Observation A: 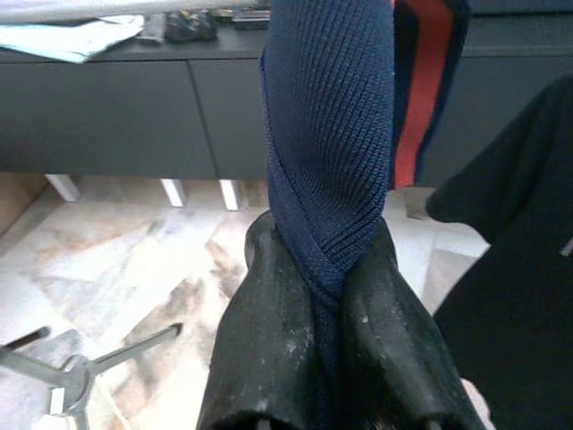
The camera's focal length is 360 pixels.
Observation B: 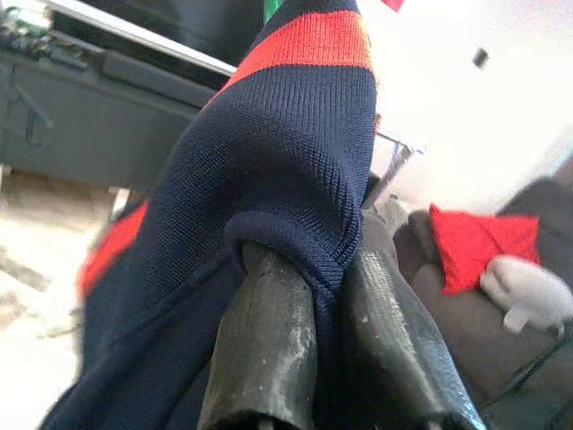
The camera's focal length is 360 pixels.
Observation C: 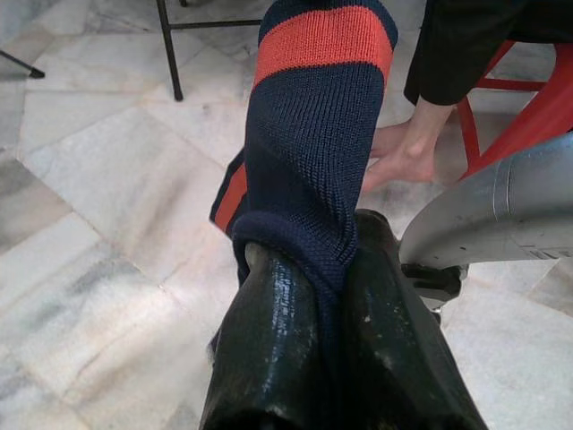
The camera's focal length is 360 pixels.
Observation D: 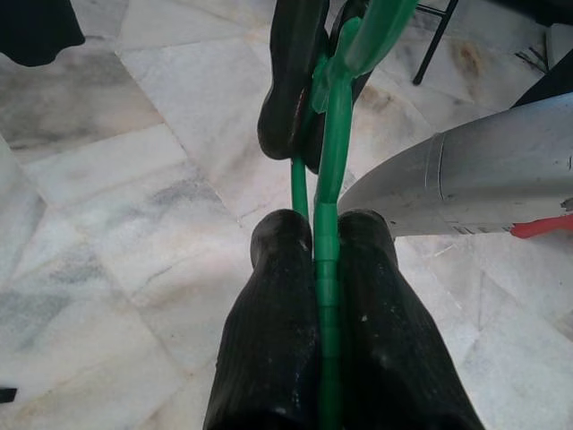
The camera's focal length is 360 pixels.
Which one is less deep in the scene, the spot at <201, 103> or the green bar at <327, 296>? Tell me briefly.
The green bar at <327, 296>, I think.
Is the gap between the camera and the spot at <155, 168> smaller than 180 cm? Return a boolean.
True
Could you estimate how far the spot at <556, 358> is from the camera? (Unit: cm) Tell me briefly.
About 86.8 cm from the camera.
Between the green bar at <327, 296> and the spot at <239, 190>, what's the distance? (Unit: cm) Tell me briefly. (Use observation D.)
roughly 76.9 cm
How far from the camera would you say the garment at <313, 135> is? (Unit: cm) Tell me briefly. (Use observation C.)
Estimated at 8.0 cm.
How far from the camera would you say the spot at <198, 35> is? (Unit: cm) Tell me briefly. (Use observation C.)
Roughly 110.3 cm.
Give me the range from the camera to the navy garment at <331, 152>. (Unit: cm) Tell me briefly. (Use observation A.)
It's about 6.3 cm away.
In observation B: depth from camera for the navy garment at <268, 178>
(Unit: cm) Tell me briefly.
8.3 cm from the camera.
